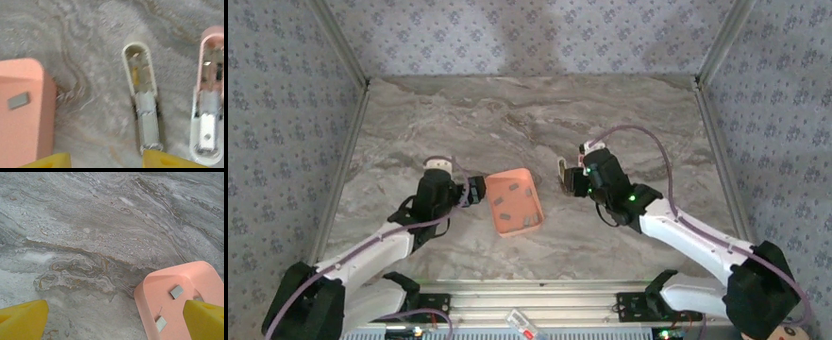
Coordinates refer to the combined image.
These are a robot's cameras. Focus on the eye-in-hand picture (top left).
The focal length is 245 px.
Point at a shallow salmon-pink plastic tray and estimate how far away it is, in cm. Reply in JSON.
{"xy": [48, 108], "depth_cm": 24.5}
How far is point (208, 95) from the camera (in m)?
0.209
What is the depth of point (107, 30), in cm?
28.9
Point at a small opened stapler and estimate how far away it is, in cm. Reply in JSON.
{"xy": [144, 108], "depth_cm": 22.1}
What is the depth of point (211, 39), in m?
0.184
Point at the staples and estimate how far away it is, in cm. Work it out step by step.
Position in the image: (17, 101)
Opposite edges: (7, 105), (29, 96)
Apparent size = sqrt((29 - 7)^2 + (105 - 96)^2) = 24 px
Physical size ≈ 2.8 cm
Distance from the camera = focal length * physical size / apparent size = 245 * 2.8 / 24 = 28.6 cm
